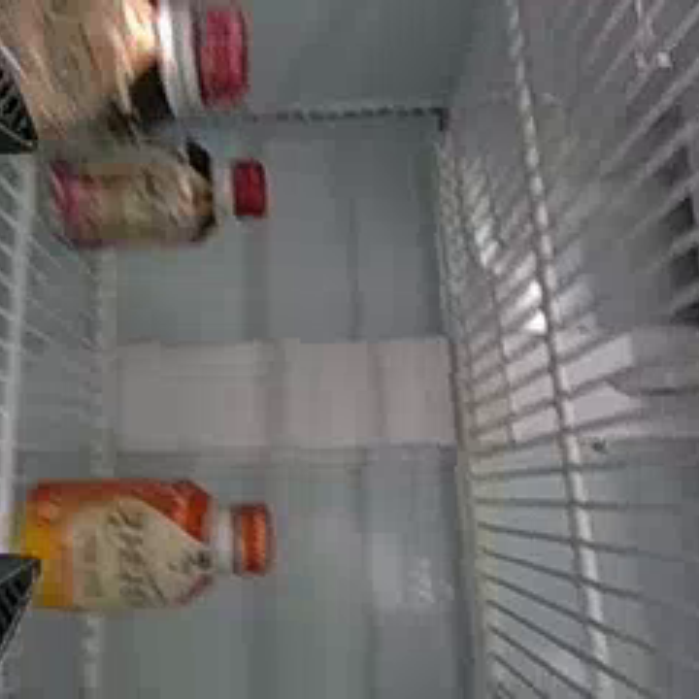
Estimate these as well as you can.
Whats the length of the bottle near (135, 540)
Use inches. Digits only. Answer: 5.0
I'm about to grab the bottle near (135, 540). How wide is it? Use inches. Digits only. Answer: 2.4
